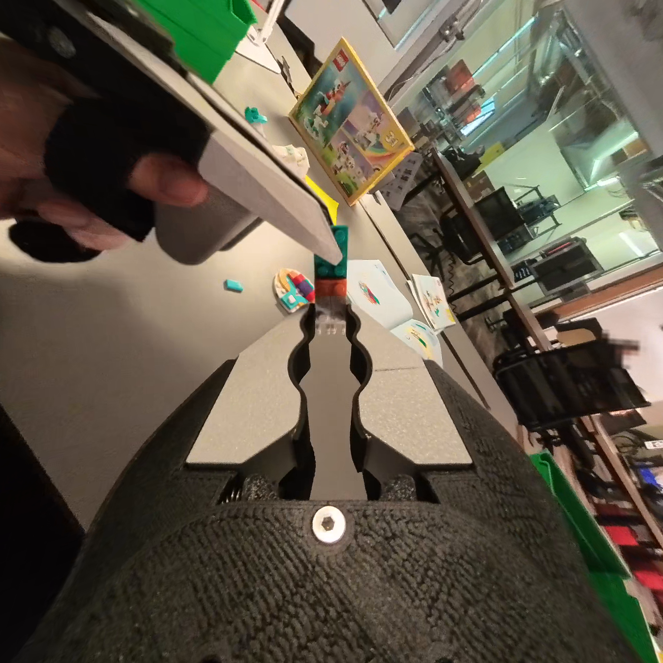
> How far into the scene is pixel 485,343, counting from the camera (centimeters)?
About 368.2cm.
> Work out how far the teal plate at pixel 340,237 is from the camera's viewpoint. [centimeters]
About 12.5cm.
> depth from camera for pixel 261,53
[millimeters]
About 542mm.
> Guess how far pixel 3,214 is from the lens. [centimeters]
About 11.2cm.
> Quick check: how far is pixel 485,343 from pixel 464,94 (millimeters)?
About 4498mm.
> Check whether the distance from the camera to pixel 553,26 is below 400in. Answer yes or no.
Yes.
